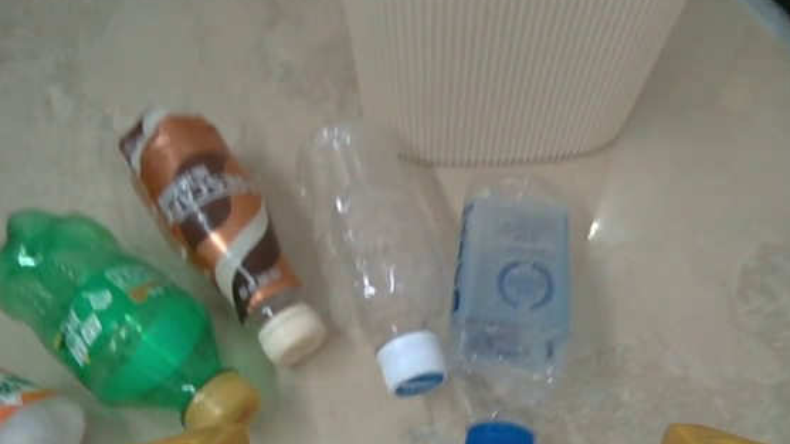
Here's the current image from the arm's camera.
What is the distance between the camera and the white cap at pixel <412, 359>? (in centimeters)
Its depth is about 25.9 cm.
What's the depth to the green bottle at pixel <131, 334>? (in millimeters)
248 mm.
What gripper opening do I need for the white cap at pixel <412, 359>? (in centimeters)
I'd say 3.0 cm.
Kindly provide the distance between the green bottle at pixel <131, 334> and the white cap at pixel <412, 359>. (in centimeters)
Roughly 12.6 cm.
